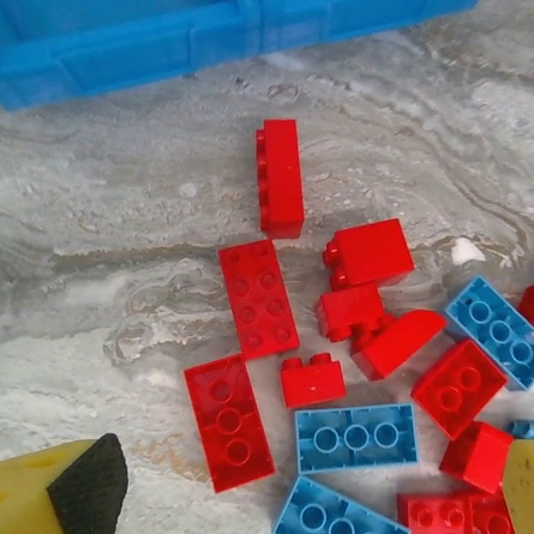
[request] As pictured, is the red lego near (232, 432) to the left or the right of the gripper fingers?
[reply] Left
[request] Would the bright blue rectangular plastic bin near (35, 51) need to be nudged right or left to be horizontally centred in the image?
[reply] Right
[request] Which way across the photo must the red lego near (232, 432) be dragged so that it reaches the bright red rectangular plastic brick near (463, 381)? Answer right or left.
[reply] Right
